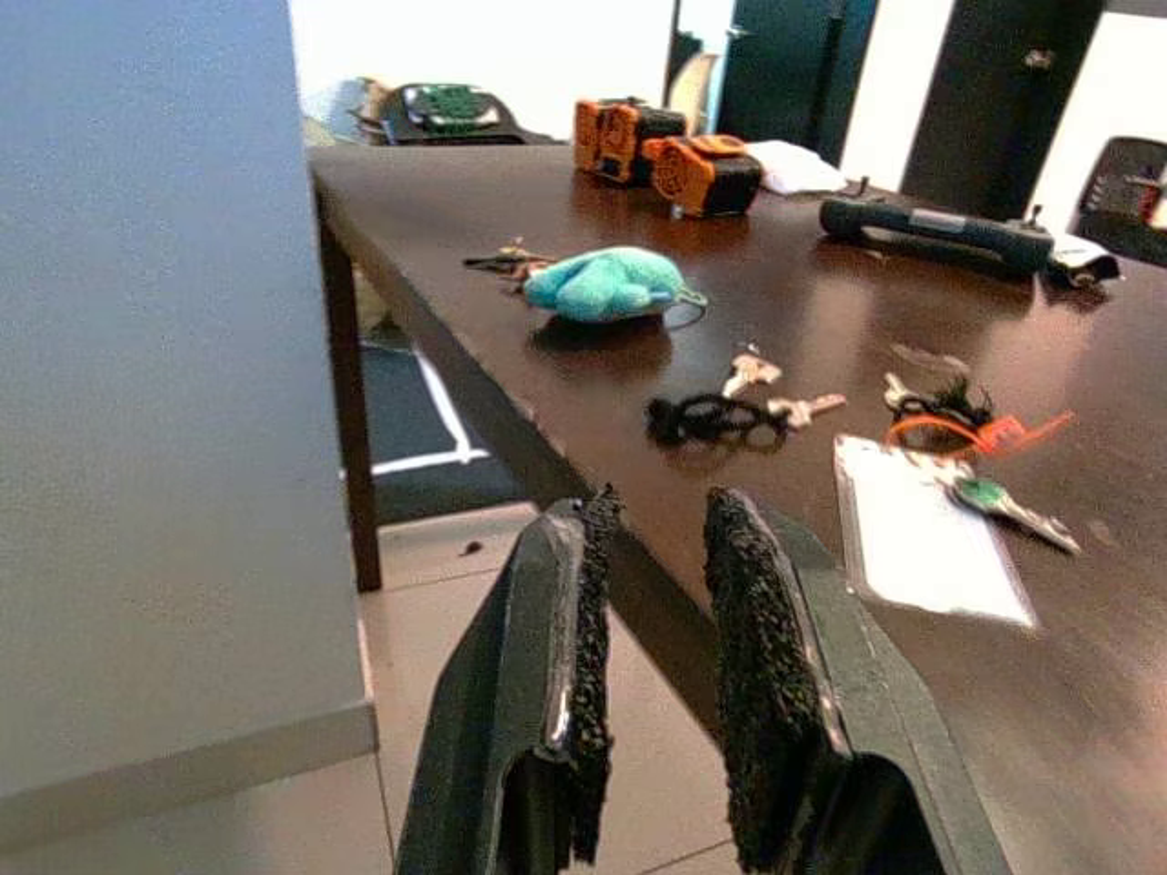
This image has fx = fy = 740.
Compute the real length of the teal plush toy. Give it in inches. 3.9 in.
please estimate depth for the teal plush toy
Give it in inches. 18.0 in.
